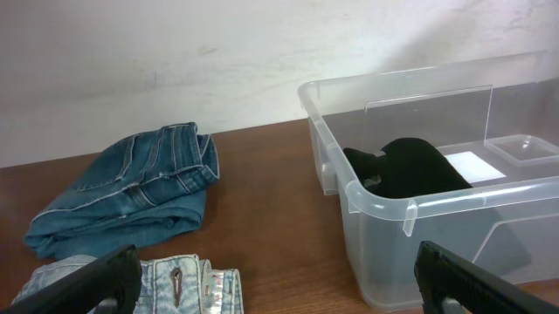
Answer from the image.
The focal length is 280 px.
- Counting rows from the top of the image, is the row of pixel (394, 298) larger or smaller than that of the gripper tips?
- Larger.
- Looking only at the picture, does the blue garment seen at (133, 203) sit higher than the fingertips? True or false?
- True.
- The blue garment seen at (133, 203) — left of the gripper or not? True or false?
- True.
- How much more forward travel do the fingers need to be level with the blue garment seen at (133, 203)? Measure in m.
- 0.21 metres.
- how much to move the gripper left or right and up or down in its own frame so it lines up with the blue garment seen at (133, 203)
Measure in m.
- Left by 0.18 metres, down by 0.13 metres.
